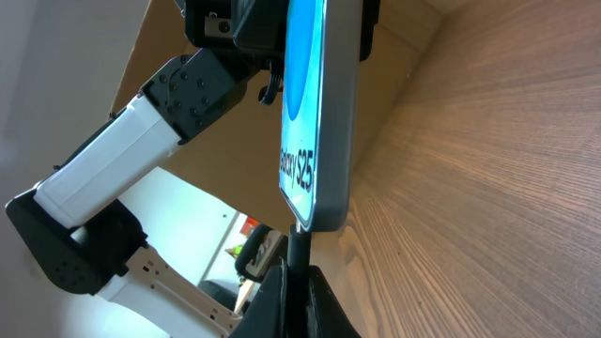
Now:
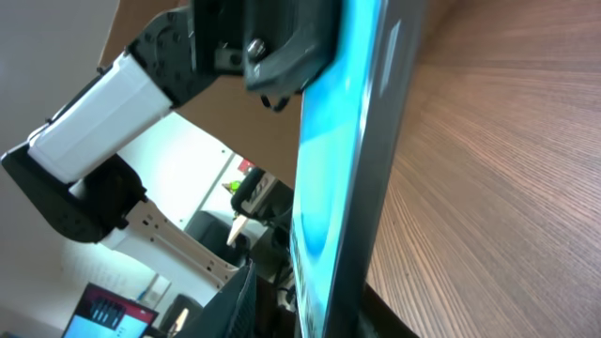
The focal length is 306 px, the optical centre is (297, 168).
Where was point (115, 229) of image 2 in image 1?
[115, 276]
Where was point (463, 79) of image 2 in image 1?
[443, 109]
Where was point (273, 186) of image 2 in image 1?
[277, 245]
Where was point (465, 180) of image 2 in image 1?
[460, 198]
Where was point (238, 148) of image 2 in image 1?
[238, 204]
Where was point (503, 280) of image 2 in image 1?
[516, 286]
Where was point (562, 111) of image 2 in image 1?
[535, 118]
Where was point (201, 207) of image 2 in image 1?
[205, 277]
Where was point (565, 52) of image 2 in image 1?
[526, 70]
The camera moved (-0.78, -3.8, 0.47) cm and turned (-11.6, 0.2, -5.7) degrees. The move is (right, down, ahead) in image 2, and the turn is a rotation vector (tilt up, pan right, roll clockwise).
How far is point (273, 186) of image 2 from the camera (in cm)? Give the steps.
Same point in image 1: (277, 245)
Lens distortion: small
Without the rotation = (277, 245) rotated by (11.6, -0.2, 5.7) degrees = (272, 179)
Parallax in y = 179 - 186 = -7 px, too small to triangulate
Depth ≈ 194.0 cm
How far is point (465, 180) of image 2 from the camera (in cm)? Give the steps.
Same point in image 1: (460, 198)
Lens distortion: small
Without the rotation = (460, 198) rotated by (11.6, -0.2, 5.7) degrees = (457, 152)
Parallax in y = 152 - 180 = -28 px
Pixels from centre = 152 - 168 = -16 px
Depth = (focal length × move down - pixels from centre × move ahead) / parallax = (306 × (-3.8) - (-16) × 0.47) / (-28) = (-1162.8 - (-7.52)) / (-28) = -1155.28 / (-28) = 41.3 cm
